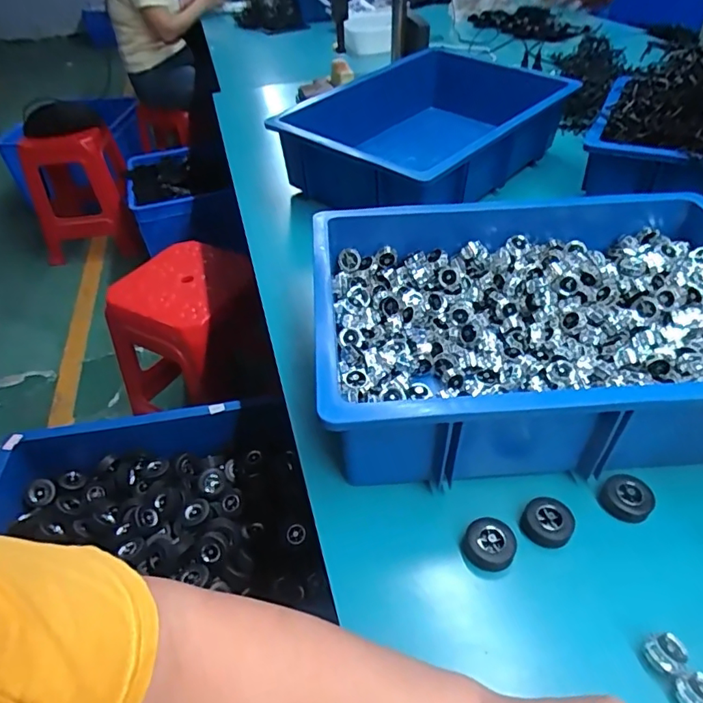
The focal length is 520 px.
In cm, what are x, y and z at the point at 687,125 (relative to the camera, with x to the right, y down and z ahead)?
(47.0, -31.7, 73.0)

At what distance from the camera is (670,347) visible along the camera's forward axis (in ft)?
1.681

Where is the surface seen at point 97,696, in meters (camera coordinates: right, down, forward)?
(-0.120, 0.163, 0.246)

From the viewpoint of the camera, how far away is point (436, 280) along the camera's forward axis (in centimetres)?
61.7

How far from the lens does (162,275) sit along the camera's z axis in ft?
4.240

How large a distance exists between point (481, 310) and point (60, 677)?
500 mm

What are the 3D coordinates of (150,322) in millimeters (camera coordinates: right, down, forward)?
(-453, -65, 1175)

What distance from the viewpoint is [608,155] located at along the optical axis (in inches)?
30.45

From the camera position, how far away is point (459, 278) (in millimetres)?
610

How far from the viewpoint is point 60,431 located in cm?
74.0

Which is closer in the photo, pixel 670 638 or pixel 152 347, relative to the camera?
pixel 670 638

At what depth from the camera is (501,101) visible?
49.05 inches

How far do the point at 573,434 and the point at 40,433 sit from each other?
2.283 feet

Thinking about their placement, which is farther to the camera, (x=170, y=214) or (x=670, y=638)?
(x=170, y=214)

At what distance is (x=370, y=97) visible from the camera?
1.099 meters

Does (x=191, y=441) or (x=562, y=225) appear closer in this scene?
(x=562, y=225)

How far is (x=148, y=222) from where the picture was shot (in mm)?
2170

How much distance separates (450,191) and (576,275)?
0.812 feet

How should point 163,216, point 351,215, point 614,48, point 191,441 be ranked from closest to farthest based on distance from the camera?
point 351,215 < point 191,441 < point 614,48 < point 163,216

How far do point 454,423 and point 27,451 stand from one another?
652mm

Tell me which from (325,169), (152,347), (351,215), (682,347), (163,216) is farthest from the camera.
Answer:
(163,216)

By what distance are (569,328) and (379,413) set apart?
11.33 inches

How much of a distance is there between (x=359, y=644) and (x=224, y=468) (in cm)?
44.3
